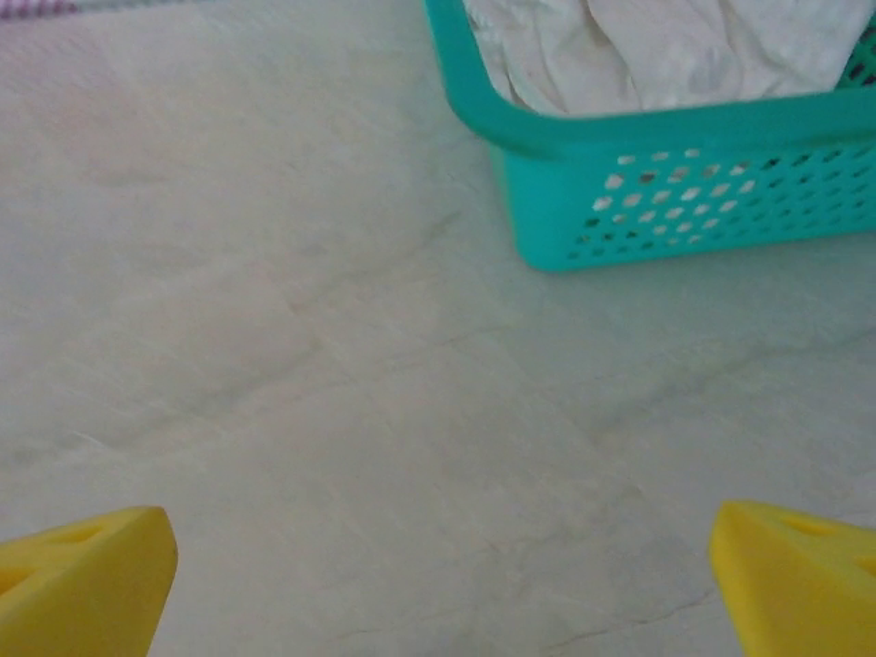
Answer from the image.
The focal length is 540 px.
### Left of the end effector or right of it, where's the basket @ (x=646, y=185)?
Compared with the jaws, the basket @ (x=646, y=185) is off to the right.

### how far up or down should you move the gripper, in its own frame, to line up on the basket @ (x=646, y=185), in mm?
In the gripper's frame, the vertical correction needed to align with the basket @ (x=646, y=185) is 37 millimetres up.

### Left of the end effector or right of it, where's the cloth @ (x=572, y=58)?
Compared with the jaws, the cloth @ (x=572, y=58) is off to the right.

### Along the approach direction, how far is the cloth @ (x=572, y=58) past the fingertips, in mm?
Measured along the approach axis, the fingertips are short of the cloth @ (x=572, y=58) by 224 millimetres.

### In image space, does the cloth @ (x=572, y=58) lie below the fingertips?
No.

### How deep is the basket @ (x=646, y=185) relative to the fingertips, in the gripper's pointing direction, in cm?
The forward offset of the basket @ (x=646, y=185) from the gripper's fingertips along the approach axis is 11.4 centimetres.

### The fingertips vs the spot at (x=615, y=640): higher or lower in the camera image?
In the camera image, the fingertips appear higher than the spot at (x=615, y=640).

